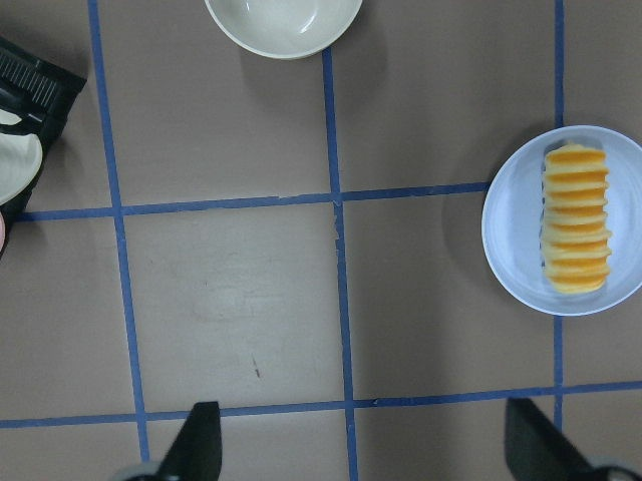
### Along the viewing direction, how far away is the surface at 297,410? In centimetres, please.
53.7

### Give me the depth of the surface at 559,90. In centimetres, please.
49.5

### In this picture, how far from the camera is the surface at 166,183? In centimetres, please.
50.5

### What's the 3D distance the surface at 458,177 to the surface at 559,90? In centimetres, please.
13.9

